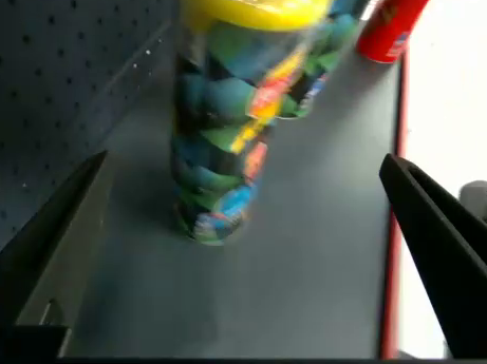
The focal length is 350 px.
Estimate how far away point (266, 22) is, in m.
0.13
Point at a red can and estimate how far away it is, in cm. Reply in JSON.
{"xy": [385, 37], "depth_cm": 45.1}
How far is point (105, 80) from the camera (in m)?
0.30
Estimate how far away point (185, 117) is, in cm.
18.4
